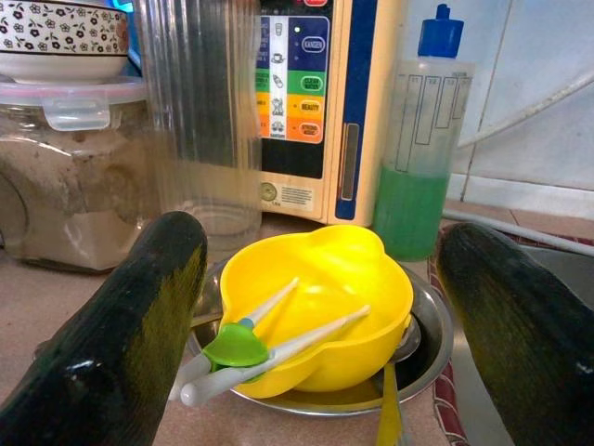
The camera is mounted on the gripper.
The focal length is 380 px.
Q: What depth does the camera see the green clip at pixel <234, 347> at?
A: 0.152m.
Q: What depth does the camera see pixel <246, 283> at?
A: 0.230m.
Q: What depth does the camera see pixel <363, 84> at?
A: 0.300m.
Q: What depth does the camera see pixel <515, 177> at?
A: 0.465m.
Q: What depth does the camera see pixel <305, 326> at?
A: 0.247m.
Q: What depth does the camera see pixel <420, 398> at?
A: 0.213m.
